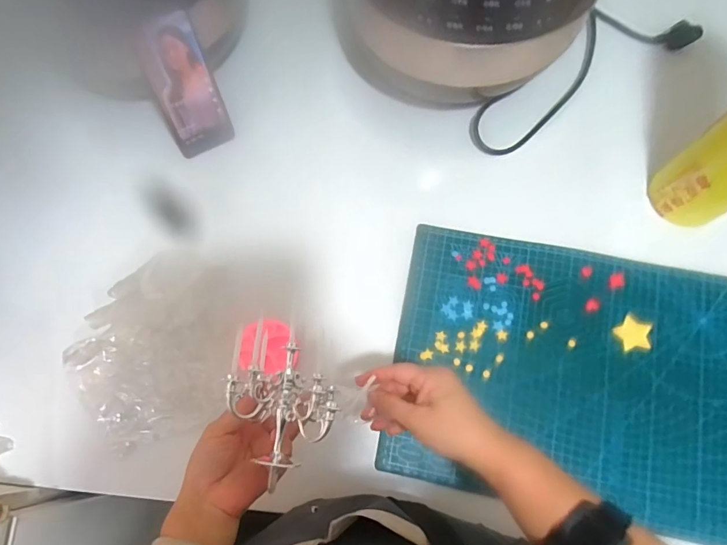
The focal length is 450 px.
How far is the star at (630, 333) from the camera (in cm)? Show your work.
Edges: (612, 331), (651, 331)
Real span parallel to the image plane ≈ 4.6 cm
Span in the image = 651 - 612 = 39 px
Depth = focal length · real span / span in the image = 450 · 4.6 / 39 = 53.1 cm
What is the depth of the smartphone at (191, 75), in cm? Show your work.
Edges: (154, 17), (211, 149)
Real span parallel to the image plane ≈ 17.3 cm
Span in the image = √((211 - 154)² + (149 - 17)²) = 144 px
Depth = focal length · real span / span in the image = 450 · 17.3 / 144 = 54.1 cm
